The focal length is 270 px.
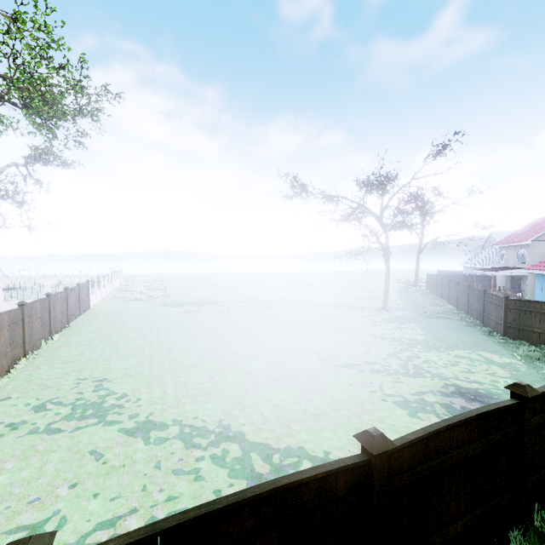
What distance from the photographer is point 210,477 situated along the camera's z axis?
5629 mm

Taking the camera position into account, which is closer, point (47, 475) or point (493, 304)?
point (47, 475)

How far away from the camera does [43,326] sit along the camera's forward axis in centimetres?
1424

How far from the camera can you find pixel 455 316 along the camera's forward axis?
69.1 ft

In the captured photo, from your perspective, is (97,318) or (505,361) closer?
(505,361)

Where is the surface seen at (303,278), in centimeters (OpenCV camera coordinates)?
(762, 136, 6681)

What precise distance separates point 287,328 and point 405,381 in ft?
28.1

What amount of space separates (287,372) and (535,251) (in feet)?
105

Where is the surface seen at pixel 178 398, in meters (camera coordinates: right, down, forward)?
(-3.04, 4.06, 8.80)

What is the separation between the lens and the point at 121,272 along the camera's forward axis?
164ft

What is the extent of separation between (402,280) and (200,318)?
48.9 meters

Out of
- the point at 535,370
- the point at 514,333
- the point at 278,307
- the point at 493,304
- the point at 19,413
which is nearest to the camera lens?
the point at 19,413

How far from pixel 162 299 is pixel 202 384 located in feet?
76.2

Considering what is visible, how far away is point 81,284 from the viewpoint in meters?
21.8

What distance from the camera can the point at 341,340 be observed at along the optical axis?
1514 centimetres

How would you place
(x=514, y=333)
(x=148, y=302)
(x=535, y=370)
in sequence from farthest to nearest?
1. (x=148, y=302)
2. (x=514, y=333)
3. (x=535, y=370)

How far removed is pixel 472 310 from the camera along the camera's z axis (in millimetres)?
20688

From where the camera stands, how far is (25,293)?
34.8m

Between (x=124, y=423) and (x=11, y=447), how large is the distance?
93.7 inches

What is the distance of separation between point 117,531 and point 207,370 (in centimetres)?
646

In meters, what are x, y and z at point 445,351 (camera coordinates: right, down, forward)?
(8.52, 3.87, 13.39)

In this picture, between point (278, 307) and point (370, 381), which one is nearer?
point (370, 381)

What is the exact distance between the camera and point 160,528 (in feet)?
7.04
